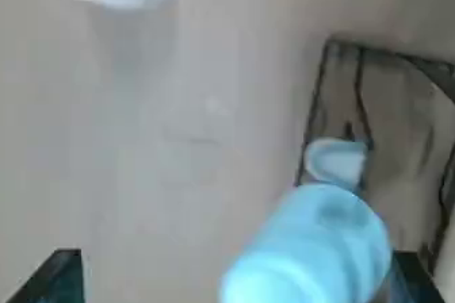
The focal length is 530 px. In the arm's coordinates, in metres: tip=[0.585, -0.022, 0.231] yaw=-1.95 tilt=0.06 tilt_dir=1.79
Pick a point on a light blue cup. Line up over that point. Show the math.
Light blue cup: pixel (314, 264)
Where the gripper would land: (277, 108)
Offset right in the picture ~ 0.023 m
Offset up in the picture ~ -0.015 m
Picture right, in the arm's axes = (cos(yaw), sin(yaw)) = (cos(-1.95), sin(-1.95)) = (-0.370, -0.929)
Picture up, in the arm's axes = (-sin(yaw), cos(yaw)) = (0.929, -0.370)
Move = offset right * picture right + offset up * picture up = 0.023 * (-0.370, -0.929) + (-0.015) * (0.929, -0.370) = (-0.022, -0.016) m
New position = tip + move = (0.585, -0.022) + (-0.022, -0.016) = (0.563, -0.038) m
Length of the move = sqrt((-0.022)**2 + (-0.016)**2) = 0.027 m
Lined up before the move (within 0.02 m)? 0.027 >= 0.02, so no
